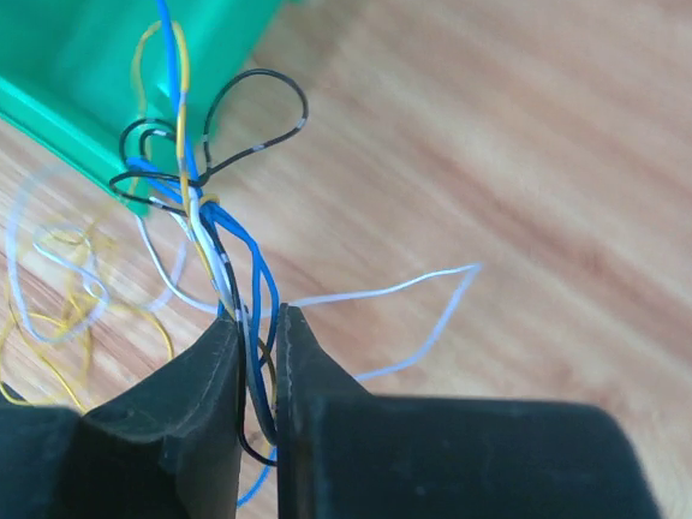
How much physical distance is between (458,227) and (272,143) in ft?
0.361

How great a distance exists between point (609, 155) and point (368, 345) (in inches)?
6.13

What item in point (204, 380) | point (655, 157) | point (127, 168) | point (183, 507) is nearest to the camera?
point (183, 507)

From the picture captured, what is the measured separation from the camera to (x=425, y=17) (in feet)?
0.912

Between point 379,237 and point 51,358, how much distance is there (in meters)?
0.210

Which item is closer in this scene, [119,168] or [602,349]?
[119,168]

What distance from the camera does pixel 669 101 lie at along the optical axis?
0.275 meters

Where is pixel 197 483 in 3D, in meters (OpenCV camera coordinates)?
(-0.020, 0.031, 0.068)

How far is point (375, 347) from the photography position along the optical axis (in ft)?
0.937

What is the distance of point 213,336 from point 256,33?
0.207 m

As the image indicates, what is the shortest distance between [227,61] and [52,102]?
0.328 feet

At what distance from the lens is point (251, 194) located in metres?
0.285

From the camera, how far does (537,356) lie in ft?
0.927

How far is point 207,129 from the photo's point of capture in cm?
28.0

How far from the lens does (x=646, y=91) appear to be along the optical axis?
0.276m

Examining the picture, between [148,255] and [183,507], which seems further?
[148,255]

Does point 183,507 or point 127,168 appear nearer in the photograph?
point 183,507

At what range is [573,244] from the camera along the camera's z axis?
0.280 meters

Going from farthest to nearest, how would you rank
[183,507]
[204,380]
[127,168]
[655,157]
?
[655,157] → [127,168] → [204,380] → [183,507]

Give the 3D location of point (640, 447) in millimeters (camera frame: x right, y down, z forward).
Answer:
(148, 95, 282)

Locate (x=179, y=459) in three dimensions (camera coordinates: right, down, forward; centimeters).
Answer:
(-1.9, 2.3, 5.7)

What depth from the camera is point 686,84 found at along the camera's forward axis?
27.5 centimetres

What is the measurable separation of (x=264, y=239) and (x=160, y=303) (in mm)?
73
